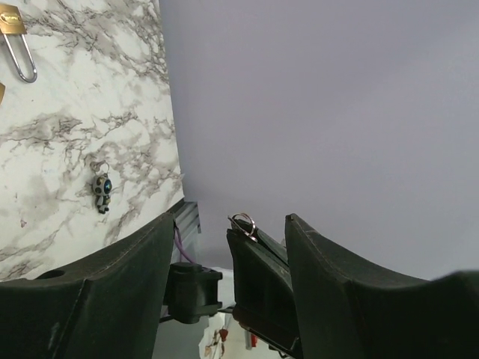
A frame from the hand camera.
[request] Suppose someone mistakenly exchanged the positions of the small dark charm at (x=102, y=183) and the brass padlock at (x=12, y=20). Would the brass padlock at (x=12, y=20) end up on the right or left of the small dark charm at (x=102, y=183) from this camera's view?
[reply] Right.
[request] After mirroring the image top-to-bottom, is the small dark charm at (x=102, y=183) on the right or left side?
[reply] Left.
[request] After applying np.flipud to the image, which would appear lower, the brass padlock at (x=12, y=20) or the small dark charm at (x=102, y=183)?
[reply] The brass padlock.
[request] When laying out callouts, which side of the brass padlock at (x=12, y=20), left or right, is farther from the gripper?
[reply] Left.
